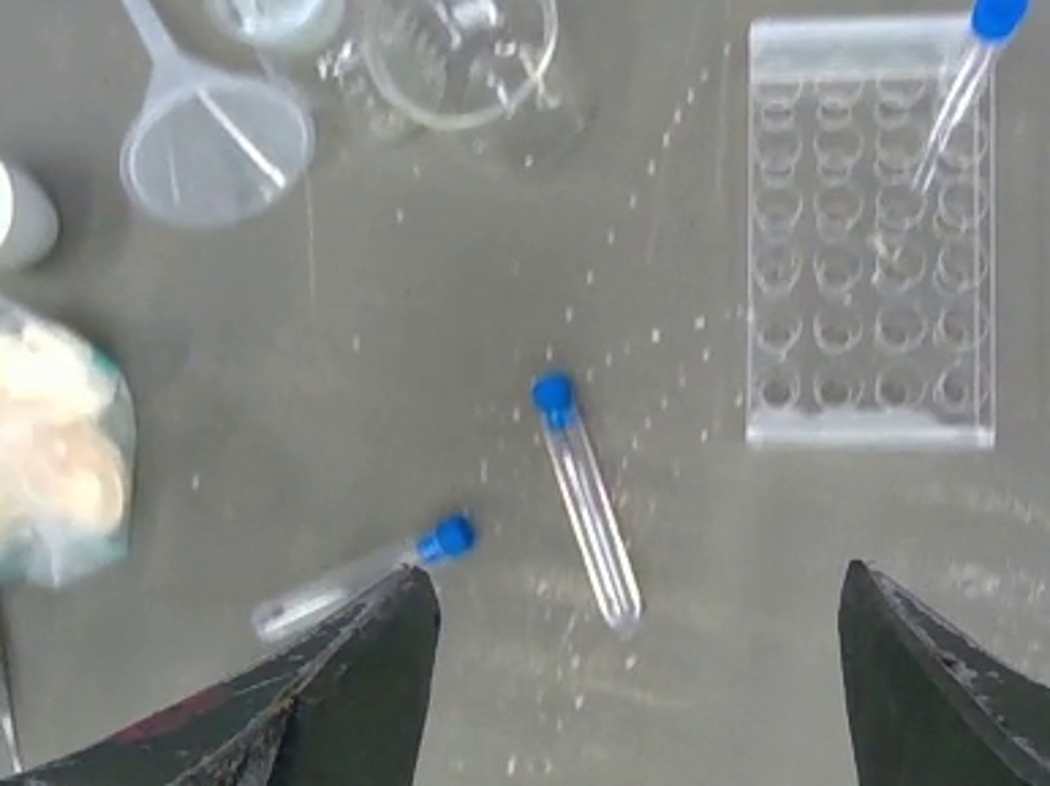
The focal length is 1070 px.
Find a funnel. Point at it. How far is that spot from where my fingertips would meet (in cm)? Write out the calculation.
Where the fingertips would meet: pixel (636, 589), depth ≈ 14.9 cm
Funnel: pixel (218, 137), depth ≈ 35.2 cm
Forward = object depth - fingertip depth = 35.2 - 14.9 = 20.3 cm
Right of the fingertips ≈ -14.4 cm
Down from the fingertips ≈ -12.2 cm
Distance = √(forward² + right² + down²) = √(20.3² + (-14.4)² + (-12.2)²) = 27.7 cm
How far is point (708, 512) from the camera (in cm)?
36.5
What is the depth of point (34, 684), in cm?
39.1
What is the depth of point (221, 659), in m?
0.38
